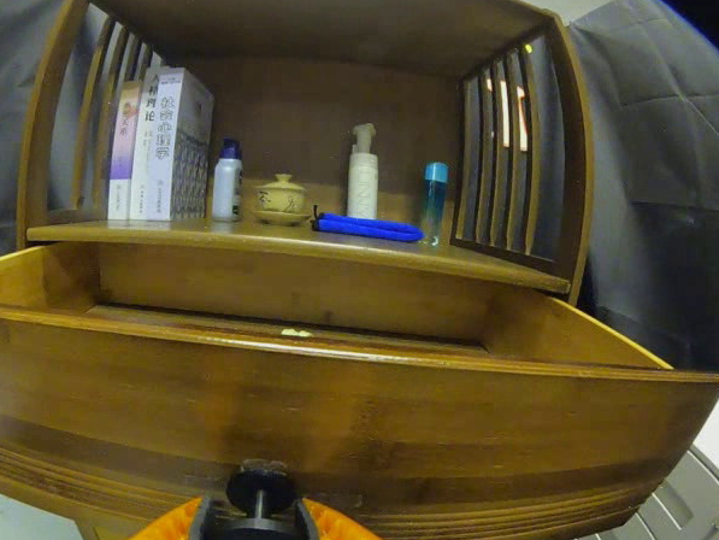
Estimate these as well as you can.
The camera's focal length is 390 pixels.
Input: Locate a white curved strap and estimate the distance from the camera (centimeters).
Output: I can't answer that: there isn't a white curved strap in the photo.
Input: Tell me whether the surface at (263, 295) is closer to the camera than the drawer at (290, 408). (Y/N)
Output: N
